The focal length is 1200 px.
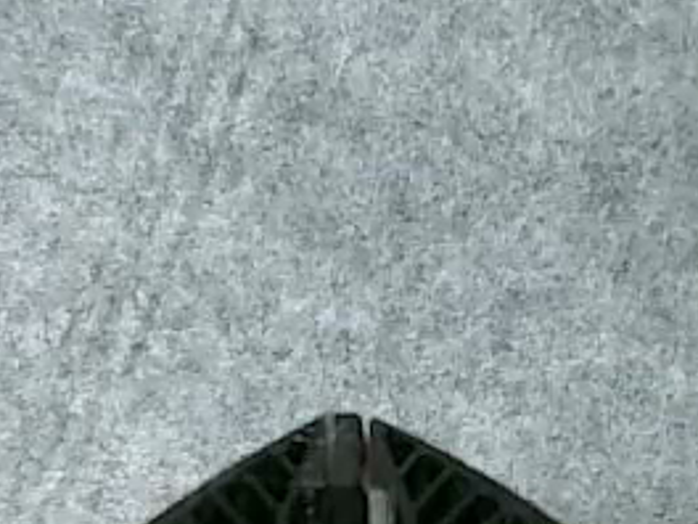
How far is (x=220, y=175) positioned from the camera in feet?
0.734

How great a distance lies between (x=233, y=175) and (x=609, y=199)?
2.74 inches

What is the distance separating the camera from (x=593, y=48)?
0.702 ft

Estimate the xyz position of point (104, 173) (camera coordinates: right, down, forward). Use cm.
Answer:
(-4.5, -1.6, 22.5)

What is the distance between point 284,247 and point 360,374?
0.093ft

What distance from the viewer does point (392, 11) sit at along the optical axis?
21.5 cm

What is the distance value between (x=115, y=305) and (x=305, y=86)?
0.055m

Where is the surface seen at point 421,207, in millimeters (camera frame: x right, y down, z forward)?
(14, -10, 222)

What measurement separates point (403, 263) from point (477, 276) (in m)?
0.014

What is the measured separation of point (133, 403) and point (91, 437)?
11 mm

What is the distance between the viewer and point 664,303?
0.223 m

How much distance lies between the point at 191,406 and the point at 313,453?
0.111m

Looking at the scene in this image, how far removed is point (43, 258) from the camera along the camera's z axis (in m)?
0.229

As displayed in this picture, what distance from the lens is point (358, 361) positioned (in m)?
0.229

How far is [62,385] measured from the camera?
0.235 metres

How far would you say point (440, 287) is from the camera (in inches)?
8.87

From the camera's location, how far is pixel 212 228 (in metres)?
0.226

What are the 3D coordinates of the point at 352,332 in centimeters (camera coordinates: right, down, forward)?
(0.1, 1.3, 22.8)
